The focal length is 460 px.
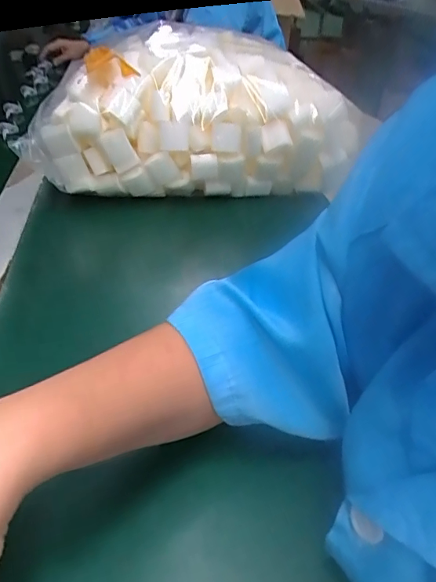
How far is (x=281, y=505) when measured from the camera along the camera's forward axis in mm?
343

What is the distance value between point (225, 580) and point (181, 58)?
540mm

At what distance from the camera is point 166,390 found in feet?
0.833

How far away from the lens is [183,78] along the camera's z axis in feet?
1.781

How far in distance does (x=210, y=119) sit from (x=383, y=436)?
42.7 centimetres

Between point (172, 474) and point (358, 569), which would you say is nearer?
point (358, 569)

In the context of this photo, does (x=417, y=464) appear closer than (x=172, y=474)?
Yes

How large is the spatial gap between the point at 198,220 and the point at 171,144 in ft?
0.350

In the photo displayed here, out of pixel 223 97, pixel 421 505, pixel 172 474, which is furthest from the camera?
pixel 223 97

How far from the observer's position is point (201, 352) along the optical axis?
0.269 meters

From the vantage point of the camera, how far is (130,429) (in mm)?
241

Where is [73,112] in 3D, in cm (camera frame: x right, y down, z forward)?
(-15.7, -19.4, 49.6)

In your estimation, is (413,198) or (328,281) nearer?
(413,198)

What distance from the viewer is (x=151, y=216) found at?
2.007ft

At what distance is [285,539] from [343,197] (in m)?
0.249

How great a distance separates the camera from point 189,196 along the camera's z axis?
24.59 inches

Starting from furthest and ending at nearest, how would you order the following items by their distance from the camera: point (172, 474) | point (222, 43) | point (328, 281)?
point (222, 43) → point (172, 474) → point (328, 281)

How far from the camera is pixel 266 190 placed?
61.6 centimetres

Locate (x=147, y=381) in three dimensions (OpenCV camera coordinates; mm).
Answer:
(-38, 48, 244)

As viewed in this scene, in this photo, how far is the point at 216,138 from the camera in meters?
0.547

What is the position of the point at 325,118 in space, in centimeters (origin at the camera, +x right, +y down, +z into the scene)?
(13.0, -21.0, 55.4)

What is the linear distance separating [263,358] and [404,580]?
13.1 cm

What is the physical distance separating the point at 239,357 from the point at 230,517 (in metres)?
0.134
